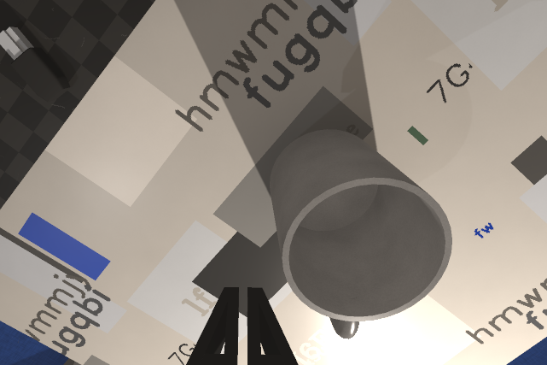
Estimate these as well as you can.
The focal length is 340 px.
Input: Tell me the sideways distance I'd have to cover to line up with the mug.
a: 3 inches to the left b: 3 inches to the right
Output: b
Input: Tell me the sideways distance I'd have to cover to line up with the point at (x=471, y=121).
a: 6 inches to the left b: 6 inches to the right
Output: b
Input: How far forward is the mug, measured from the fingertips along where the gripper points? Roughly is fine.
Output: 4 inches
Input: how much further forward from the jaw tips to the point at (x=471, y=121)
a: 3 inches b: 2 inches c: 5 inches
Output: c
